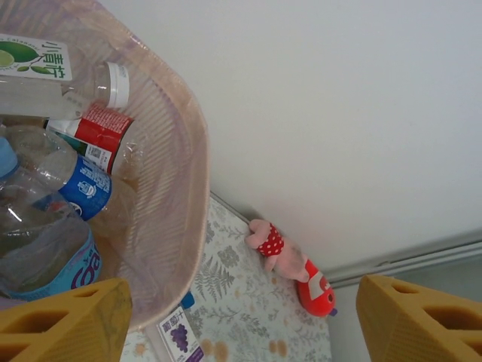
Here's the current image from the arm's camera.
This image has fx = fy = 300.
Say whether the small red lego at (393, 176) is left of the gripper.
Small red lego not found.
